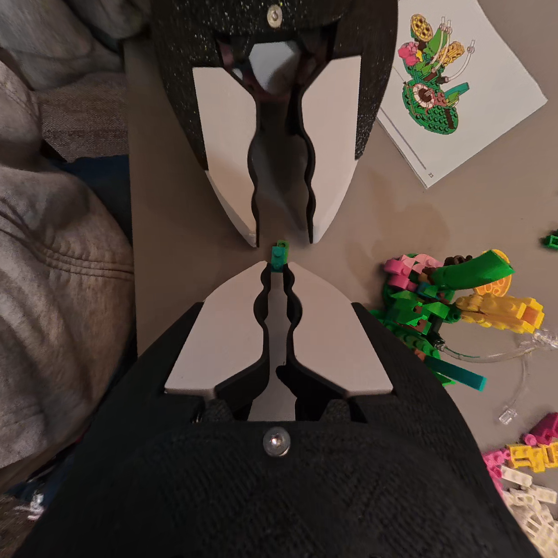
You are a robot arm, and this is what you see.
How far does the surface at (84, 364) lie from the point of view of this shot in metres? Roughly is fine. Just the number. -> 0.20
Estimate the true distance between the surface at (417, 28) and the surface at (157, 412). Measure in metres. Roughly is fine. Just the number. -> 0.29
Estimate the distance between the camera and the surface at (417, 28). Measure in metres. Roughly is fine. Just the number. -> 0.18
